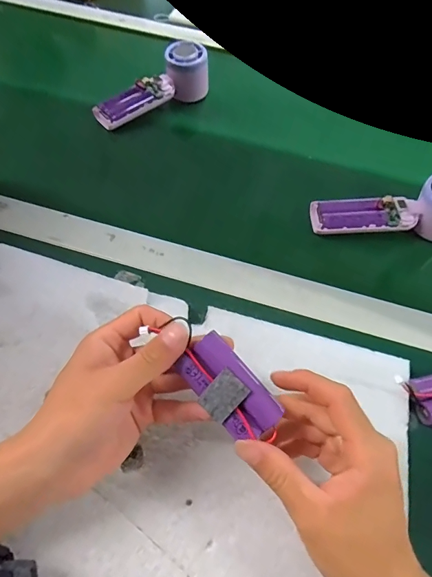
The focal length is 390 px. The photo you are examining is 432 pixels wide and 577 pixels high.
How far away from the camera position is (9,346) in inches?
12.45

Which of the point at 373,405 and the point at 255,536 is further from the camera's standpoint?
the point at 373,405

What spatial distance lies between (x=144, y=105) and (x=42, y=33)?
1044mm

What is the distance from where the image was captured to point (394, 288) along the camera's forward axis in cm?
50.0

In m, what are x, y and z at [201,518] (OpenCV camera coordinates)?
(-0.010, 0.154, 0.260)

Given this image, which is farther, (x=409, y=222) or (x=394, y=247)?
(x=394, y=247)

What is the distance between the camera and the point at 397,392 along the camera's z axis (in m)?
0.310

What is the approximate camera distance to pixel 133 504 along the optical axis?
26.3cm

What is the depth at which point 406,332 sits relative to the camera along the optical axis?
0.363 meters

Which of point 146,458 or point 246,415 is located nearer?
point 246,415

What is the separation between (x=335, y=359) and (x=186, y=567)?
18.4 centimetres

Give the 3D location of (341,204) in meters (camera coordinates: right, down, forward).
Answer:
(0.135, -0.090, 0.418)

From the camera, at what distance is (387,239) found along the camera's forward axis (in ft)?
1.471

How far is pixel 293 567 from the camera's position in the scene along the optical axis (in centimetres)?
24.6

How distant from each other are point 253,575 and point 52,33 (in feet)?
4.966

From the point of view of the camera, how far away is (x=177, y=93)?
52.9 cm

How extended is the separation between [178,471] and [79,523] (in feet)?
0.230

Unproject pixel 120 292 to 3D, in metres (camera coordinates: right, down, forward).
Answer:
(-0.087, 0.003, 0.354)

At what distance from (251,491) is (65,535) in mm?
123

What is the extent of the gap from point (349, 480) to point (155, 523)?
0.439 feet

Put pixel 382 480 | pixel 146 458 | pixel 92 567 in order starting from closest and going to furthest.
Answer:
pixel 382 480
pixel 92 567
pixel 146 458

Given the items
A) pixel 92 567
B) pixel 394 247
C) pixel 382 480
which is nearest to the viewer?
pixel 382 480

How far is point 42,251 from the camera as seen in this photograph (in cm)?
35.0
